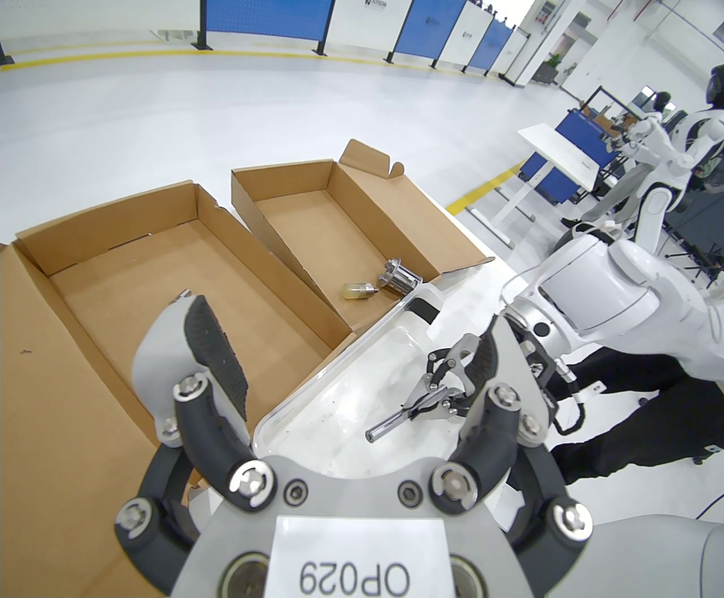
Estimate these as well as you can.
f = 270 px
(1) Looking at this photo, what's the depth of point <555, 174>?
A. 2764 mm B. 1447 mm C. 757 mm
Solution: A.
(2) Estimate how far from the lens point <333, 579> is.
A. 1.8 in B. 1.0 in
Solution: A.
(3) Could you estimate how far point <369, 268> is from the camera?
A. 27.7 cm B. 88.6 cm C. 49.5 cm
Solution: C.
